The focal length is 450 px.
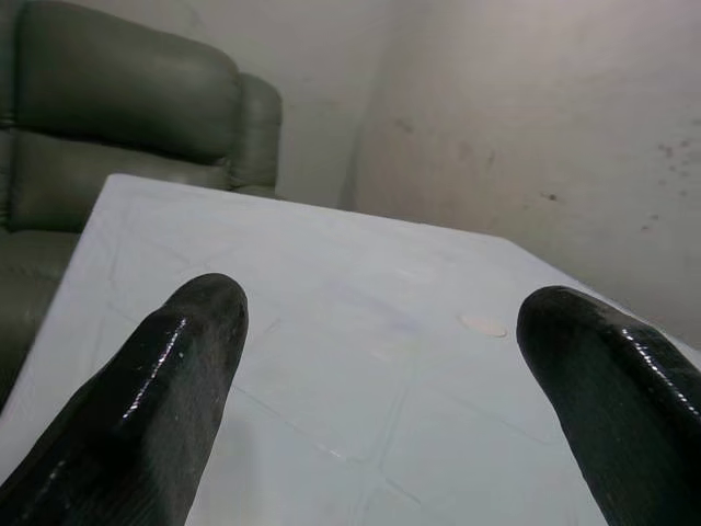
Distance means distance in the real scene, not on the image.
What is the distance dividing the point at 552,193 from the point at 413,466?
884 millimetres

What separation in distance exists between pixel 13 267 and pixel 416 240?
0.802 meters

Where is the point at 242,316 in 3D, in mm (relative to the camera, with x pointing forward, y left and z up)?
(99, 25, -12)

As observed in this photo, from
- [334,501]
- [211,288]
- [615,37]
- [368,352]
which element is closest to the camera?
[211,288]

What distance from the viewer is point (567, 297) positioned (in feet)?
0.297

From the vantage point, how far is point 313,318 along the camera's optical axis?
40.2cm

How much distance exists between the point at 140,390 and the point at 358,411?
25.1 cm

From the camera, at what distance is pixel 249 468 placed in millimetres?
227

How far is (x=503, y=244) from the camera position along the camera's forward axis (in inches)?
37.30

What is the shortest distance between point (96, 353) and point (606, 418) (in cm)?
28.8

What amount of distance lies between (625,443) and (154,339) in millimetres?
75

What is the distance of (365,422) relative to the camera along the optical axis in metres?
0.287

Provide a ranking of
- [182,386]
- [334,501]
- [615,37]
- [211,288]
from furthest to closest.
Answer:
[615,37], [334,501], [211,288], [182,386]

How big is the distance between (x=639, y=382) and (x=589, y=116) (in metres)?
1.038

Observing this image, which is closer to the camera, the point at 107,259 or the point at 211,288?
the point at 211,288

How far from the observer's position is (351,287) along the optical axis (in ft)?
1.624

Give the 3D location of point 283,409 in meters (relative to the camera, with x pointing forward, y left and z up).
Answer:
(0.278, 0.045, -0.092)

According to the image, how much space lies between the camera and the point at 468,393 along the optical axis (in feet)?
1.167

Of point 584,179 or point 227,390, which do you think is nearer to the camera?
point 227,390

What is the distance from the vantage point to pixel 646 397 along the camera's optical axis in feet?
0.212

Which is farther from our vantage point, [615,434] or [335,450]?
[335,450]

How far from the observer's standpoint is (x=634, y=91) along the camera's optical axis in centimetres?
87.9

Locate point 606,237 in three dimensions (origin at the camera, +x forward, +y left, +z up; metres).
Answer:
(0.895, -0.502, 0.050)
